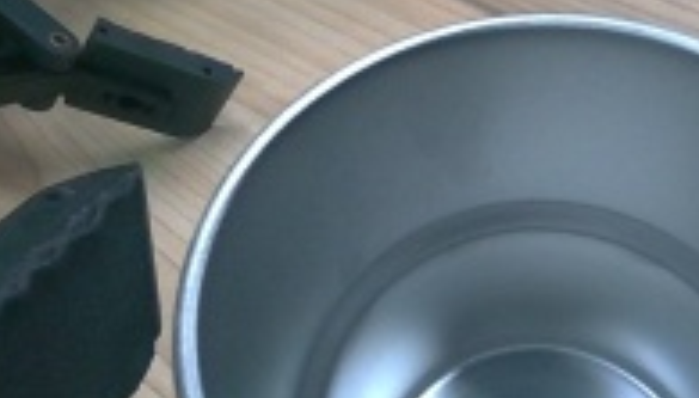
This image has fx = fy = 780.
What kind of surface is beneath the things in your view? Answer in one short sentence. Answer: They are on a light wooden surface with visible grain.
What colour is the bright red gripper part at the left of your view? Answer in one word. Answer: Black
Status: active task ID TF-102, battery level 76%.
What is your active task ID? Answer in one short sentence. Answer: My active task ID is TF-102.
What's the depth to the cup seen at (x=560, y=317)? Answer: 4.9 inches.
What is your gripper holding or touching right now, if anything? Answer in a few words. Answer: Nothing that I can see.
